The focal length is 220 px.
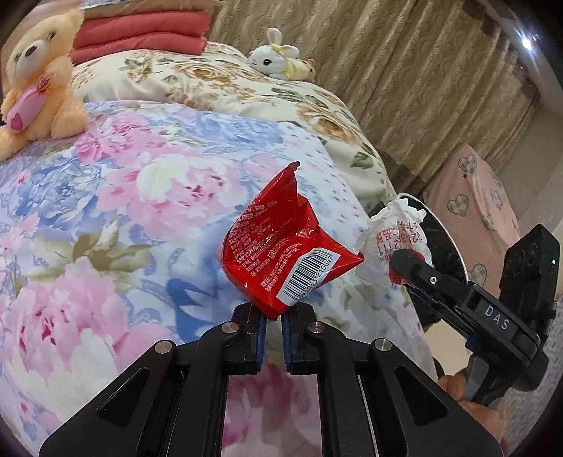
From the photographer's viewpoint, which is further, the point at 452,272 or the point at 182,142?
the point at 452,272

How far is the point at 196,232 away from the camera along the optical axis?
172 millimetres

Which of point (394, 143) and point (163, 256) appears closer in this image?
point (163, 256)

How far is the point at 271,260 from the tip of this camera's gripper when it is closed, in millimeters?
52

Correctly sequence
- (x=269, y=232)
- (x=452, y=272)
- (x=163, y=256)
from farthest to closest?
(x=452, y=272), (x=163, y=256), (x=269, y=232)

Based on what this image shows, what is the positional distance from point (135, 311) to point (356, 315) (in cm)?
17.4

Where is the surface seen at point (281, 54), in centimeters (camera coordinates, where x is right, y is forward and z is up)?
(3.6, 58.1, 62.5)

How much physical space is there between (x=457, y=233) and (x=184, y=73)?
1841 mm

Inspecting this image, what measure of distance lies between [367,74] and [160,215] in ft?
5.128

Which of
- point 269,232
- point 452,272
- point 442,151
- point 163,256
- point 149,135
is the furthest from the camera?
point 442,151

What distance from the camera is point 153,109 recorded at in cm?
28.0

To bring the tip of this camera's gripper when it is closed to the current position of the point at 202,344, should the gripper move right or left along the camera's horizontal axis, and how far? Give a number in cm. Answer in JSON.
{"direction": "left", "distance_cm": 2.2}

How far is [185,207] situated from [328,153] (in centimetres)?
36.2

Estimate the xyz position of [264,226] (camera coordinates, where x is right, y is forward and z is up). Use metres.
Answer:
(-0.003, 0.089, 0.002)

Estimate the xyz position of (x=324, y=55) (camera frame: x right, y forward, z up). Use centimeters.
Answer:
(36.6, 108.1, 119.5)

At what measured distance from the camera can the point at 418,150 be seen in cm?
141.9

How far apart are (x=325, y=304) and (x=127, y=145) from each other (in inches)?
11.01

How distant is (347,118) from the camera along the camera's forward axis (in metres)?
0.590

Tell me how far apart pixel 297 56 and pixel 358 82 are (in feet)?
2.799

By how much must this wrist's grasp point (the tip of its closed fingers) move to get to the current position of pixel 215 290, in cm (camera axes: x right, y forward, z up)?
(-3.9, 1.5, -0.7)

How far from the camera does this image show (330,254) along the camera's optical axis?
86 mm

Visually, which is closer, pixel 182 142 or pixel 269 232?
pixel 269 232

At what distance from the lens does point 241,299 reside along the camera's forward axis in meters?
0.149

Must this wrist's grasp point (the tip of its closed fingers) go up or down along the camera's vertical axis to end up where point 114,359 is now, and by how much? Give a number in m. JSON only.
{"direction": "down", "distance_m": 0.043}

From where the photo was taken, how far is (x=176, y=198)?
18.8 centimetres

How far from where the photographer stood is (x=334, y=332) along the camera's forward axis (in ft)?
0.227

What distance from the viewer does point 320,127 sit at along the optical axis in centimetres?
44.0
